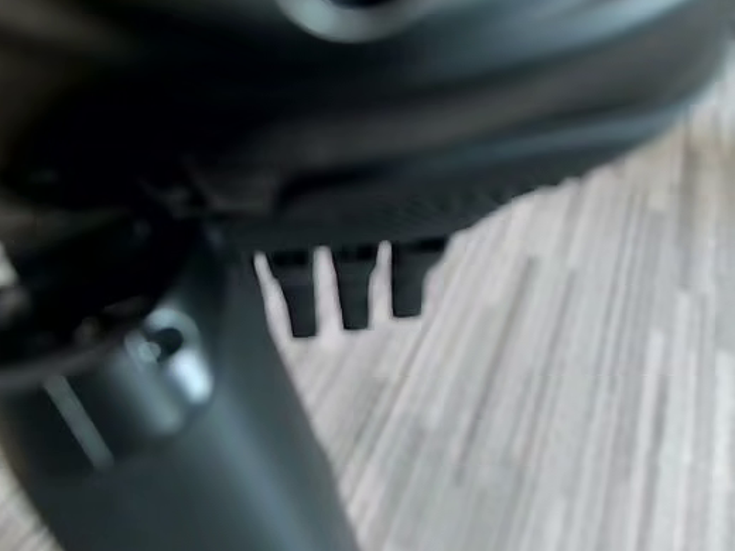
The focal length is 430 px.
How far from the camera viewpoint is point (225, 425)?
0.068 m

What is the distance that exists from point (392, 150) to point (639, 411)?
656mm

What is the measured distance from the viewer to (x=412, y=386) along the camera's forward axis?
574mm

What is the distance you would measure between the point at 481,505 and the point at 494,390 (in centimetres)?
14.0

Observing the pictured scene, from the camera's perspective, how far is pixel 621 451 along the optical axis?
546mm

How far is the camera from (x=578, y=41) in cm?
5.0

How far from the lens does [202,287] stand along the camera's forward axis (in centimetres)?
6.6

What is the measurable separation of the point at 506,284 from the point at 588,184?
10.47 inches

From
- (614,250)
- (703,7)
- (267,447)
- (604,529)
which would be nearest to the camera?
(703,7)

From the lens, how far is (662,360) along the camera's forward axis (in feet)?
2.009

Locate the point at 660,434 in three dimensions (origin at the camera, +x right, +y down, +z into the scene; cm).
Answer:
(37.5, 20.4, 55.9)

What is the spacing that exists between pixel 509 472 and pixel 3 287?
1.870 feet

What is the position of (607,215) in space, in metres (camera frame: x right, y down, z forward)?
(0.402, -0.101, 0.734)

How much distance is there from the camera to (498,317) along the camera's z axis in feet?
2.073

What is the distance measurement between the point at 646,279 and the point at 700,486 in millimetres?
295

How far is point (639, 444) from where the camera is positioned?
21.72 inches

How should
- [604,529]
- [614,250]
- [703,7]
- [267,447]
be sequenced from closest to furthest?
1. [703,7]
2. [267,447]
3. [604,529]
4. [614,250]

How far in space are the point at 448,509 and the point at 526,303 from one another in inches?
12.15

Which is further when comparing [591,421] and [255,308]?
[591,421]

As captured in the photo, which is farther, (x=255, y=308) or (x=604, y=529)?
(x=604, y=529)

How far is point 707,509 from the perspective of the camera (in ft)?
1.700

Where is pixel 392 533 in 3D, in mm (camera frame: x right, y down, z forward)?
(28, 296, 491)

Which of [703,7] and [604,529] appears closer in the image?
[703,7]
